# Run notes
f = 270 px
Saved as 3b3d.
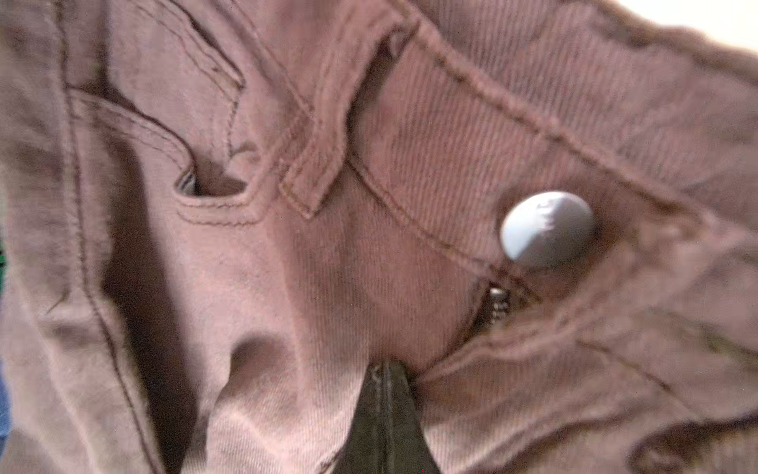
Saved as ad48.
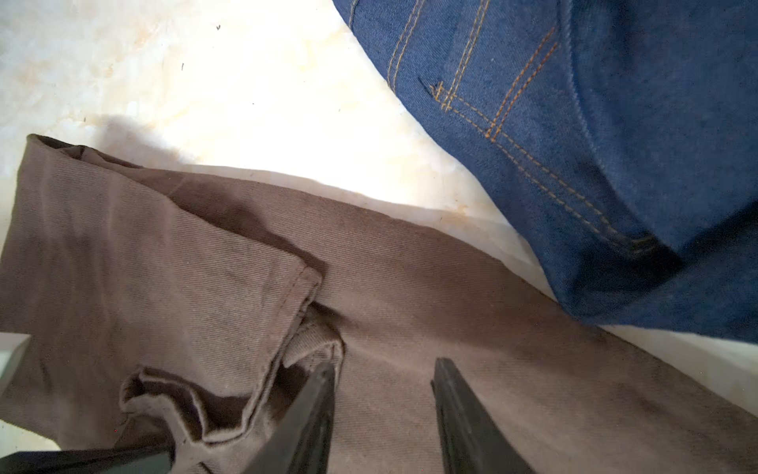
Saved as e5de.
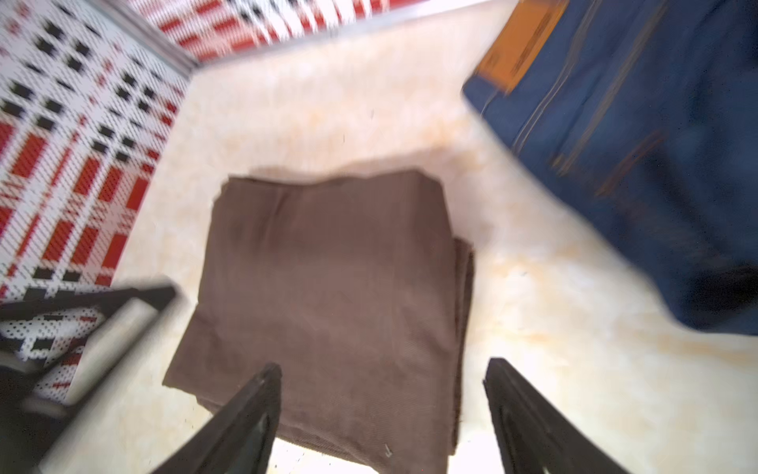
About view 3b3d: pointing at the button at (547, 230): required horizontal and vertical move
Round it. Go 4 centimetres right and 6 centimetres up.
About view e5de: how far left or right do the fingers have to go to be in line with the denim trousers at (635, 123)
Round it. 16 centimetres right.
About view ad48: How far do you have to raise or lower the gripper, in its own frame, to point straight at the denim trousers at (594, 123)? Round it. That's 8 centimetres up, gripper frame.
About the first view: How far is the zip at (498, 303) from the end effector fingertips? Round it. 5 centimetres away.
